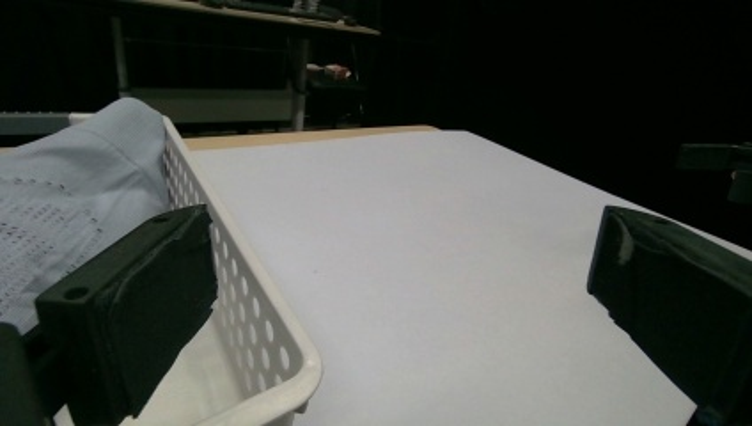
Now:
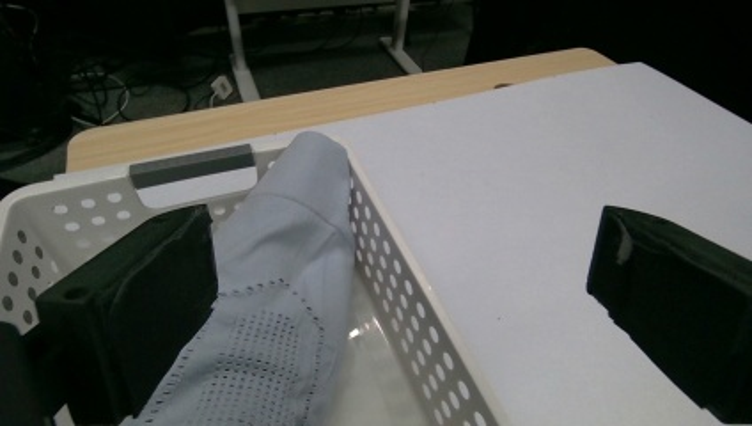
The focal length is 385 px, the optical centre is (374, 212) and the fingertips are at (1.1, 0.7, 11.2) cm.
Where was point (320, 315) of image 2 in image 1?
[101, 220]
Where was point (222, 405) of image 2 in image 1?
out of view
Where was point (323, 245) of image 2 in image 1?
[123, 180]
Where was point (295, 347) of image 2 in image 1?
[60, 232]
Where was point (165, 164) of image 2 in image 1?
out of view
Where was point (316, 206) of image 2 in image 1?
[119, 144]
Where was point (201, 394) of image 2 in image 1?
out of view
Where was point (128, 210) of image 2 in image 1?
out of view
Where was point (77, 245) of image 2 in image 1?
out of view
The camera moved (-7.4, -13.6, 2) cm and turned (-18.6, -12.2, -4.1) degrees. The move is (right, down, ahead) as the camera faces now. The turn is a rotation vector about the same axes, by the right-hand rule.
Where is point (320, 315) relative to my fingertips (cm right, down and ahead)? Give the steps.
Same point in image 1: (101, 220)
Lens distortion: small
Corrected for the turn = (101, 220) rotated by (18.6, 12.2, 4.1) degrees = (204, 82)
Disparity in y = 82 - 315 = -233 px
Pixels from centre = 82 - 212 = -130 px
Depth = (focal length * move down - pixels from centre * move ahead) / disparity = (385 * (-13.6) - (-130) * 2) / (-233) = (-5236 - (-260)) / (-233) = -4976 / (-233) = 21.4 cm
Right of the camera = (x - centre x) * depth / focal length = (320 - 374) * 21.4 / 385 = -3.0 cm
Down from the camera = (y - centre y) * depth / focal length = (315 - 212) * 21.4 / 385 = 5.7 cm
Offset = (right, down, depth) - fingertips = (-3.0, 5.7, 21.4) - (1.1, 0.7, 11.2) = (-4.1, 5.0, 10.2) cm
Would closing now pinch that exact spot? no
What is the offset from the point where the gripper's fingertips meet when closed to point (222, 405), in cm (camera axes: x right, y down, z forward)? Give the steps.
Same point in image 1: out of view, so can't triangulate
Depth by eye: about 16.6 cm
Right of the camera = (x - centre x) * depth / focal length = (222 - 374) * 16.6 / 385 = -6.6 cm
Down from the camera = (y - centre y) * depth / focal length = (405 - 212) * 16.6 / 385 = 8.3 cm
Offset = (right, down, depth) - fingertips = (-6.6, 8.3, 16.6) - (1.1, 0.7, 11.2) = (-7.7, 7.6, 5.4) cm
Would closing now pinch that exact spot? no
